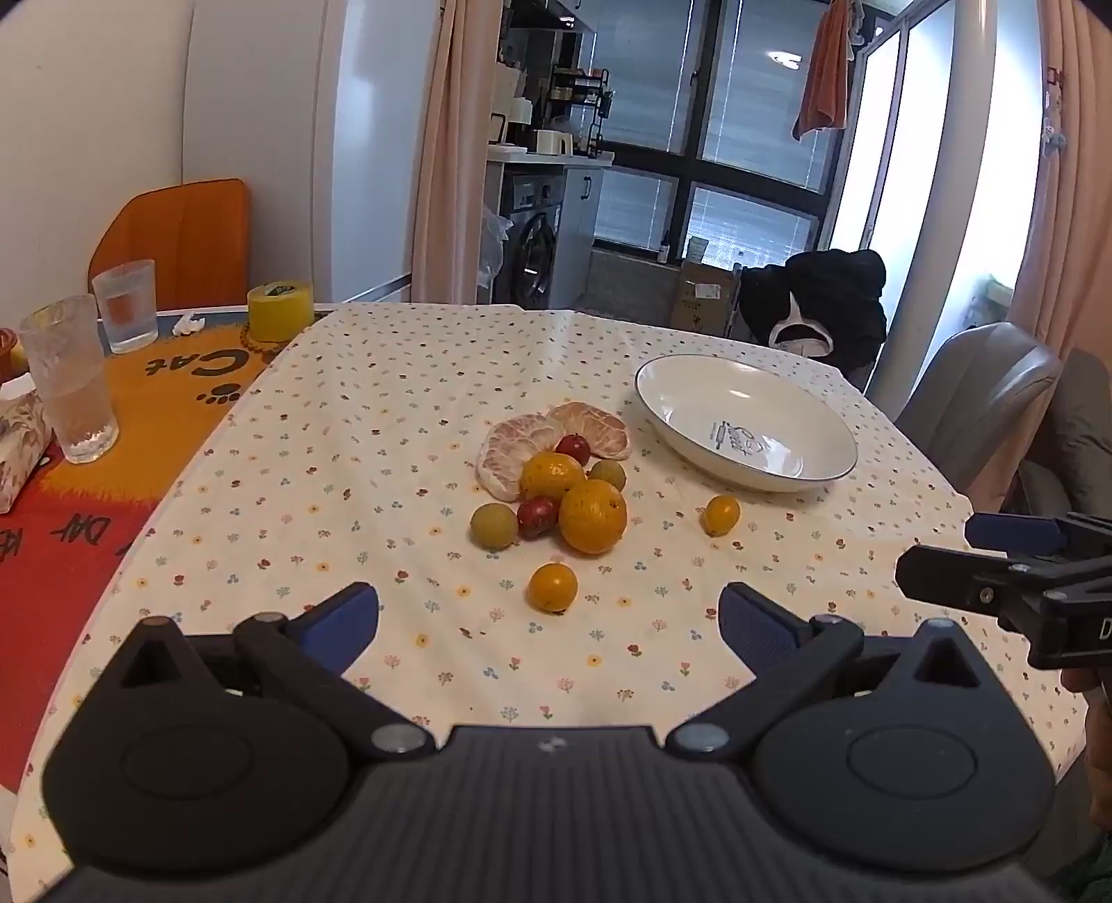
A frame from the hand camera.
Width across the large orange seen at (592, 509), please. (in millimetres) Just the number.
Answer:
40
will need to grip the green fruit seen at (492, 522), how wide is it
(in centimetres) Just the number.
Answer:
2.7
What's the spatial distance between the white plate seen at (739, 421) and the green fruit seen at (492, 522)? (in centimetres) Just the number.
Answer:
28.5
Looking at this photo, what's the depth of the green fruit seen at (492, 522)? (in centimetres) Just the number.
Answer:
29.7
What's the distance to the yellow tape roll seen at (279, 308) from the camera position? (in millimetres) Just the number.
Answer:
496
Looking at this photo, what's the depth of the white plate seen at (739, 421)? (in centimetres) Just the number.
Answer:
47.1
